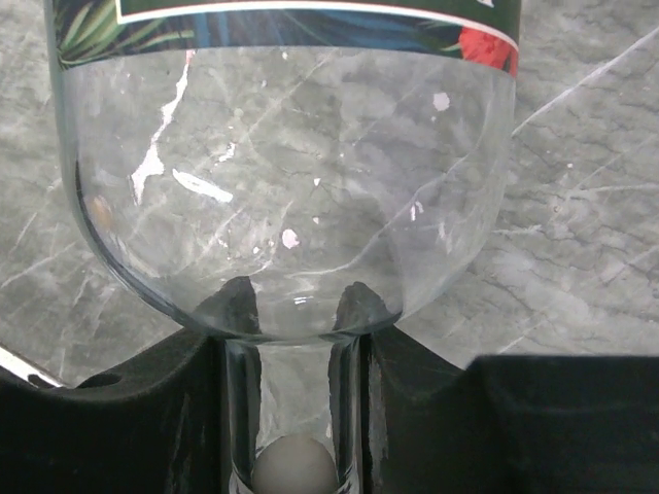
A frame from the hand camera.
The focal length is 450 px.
farther item, point (245, 474) vs point (566, 280) ... point (566, 280)
point (202, 320) camera range ... 8.8cm
camera depth of point (140, 201) ... 7.7cm
point (149, 410) observed depth ... 6.0cm
point (301, 119) or point (360, 359) nearer camera ... point (301, 119)
distance between point (360, 359) and point (301, 119) ... 6.0cm
